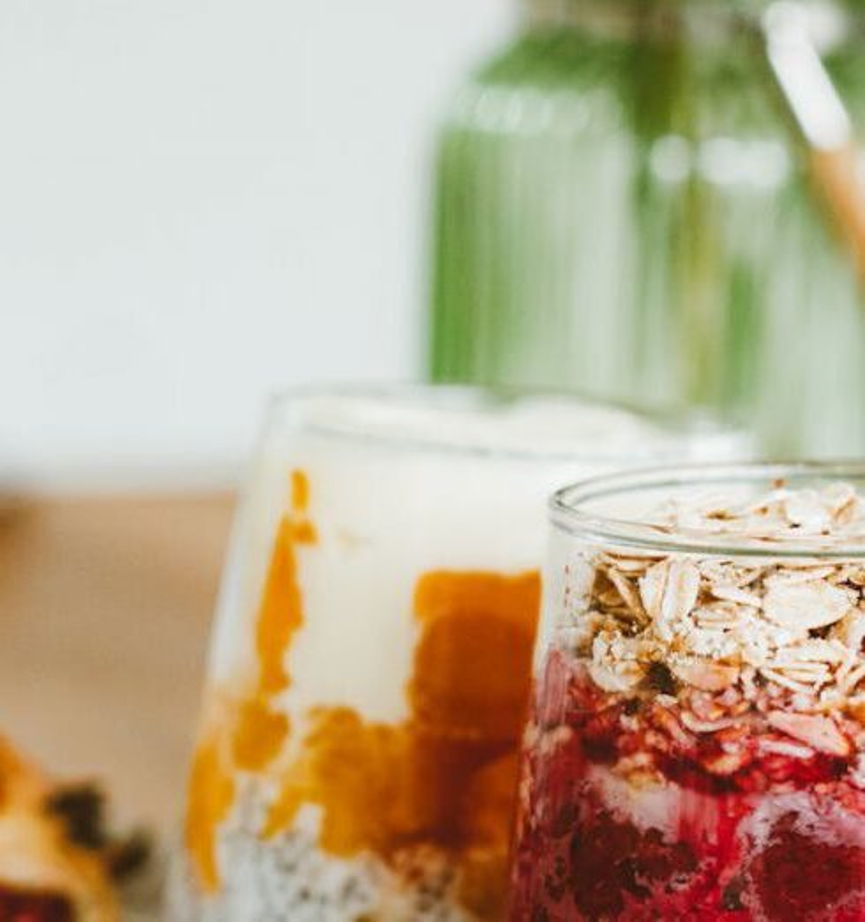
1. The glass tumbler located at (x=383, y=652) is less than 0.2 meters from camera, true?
No
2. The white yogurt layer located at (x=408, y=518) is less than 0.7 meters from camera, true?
Yes
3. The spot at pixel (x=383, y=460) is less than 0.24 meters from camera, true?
No
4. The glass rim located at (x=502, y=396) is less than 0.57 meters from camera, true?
Yes
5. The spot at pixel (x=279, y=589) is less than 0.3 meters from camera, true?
No
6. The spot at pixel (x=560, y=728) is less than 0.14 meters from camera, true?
No
